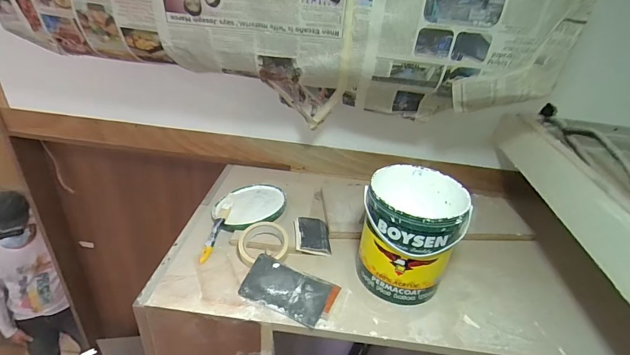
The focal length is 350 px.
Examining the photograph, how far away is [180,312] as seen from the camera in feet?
1.95

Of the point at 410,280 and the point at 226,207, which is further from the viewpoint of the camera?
the point at 226,207

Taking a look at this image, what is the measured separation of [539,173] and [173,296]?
0.69 m

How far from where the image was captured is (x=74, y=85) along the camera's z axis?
99.1 cm

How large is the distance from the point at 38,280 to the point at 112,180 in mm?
954

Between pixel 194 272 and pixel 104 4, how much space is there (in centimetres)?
48.0

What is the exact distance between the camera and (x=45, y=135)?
1039mm

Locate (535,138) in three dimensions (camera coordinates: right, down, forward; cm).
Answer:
(42.3, -7.5, 67.0)

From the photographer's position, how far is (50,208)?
48.91 inches

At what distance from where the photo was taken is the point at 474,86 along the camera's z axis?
1.867 ft

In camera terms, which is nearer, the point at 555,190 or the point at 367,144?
the point at 555,190

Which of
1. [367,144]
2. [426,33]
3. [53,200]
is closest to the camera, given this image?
[426,33]

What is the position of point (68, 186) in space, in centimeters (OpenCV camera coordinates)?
(-85.6, 3.1, 121.1)

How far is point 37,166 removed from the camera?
3.775 feet

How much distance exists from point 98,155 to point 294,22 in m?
0.92

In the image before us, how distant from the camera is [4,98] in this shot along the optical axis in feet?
3.13

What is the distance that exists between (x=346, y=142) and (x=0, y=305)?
1916 millimetres

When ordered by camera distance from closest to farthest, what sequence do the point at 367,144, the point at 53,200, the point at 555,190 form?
the point at 555,190, the point at 367,144, the point at 53,200

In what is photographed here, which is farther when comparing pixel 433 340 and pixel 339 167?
pixel 339 167

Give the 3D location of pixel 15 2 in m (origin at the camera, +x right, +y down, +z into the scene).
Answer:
(-0.501, -0.292, 0.584)

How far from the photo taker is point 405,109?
718 mm

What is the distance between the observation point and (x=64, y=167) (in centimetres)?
117.0

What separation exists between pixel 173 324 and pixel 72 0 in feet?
1.86
